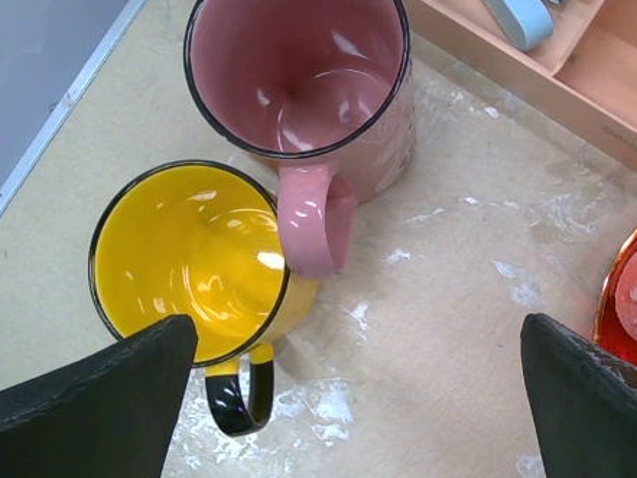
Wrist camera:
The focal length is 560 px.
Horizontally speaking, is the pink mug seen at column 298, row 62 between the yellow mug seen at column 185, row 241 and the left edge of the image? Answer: no
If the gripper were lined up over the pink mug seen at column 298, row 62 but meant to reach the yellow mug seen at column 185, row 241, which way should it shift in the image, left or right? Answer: left
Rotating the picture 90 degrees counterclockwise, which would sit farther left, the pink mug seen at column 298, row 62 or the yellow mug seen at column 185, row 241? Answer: the pink mug
